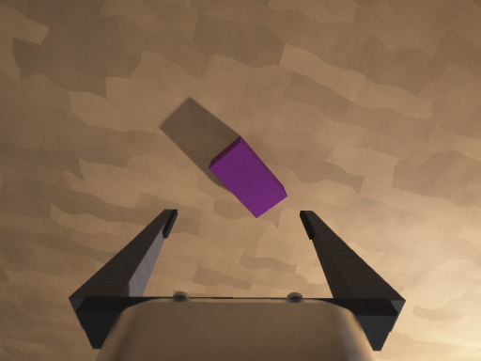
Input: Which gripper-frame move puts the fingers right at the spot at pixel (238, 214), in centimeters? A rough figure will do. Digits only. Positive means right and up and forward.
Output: (0, -5, 8)
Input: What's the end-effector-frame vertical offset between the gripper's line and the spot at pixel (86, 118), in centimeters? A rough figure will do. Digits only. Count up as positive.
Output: 4
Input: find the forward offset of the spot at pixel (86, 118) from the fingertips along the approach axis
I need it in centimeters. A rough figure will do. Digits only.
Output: 8
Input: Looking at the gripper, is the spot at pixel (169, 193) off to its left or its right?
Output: left
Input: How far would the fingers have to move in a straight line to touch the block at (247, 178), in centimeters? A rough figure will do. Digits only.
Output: 6
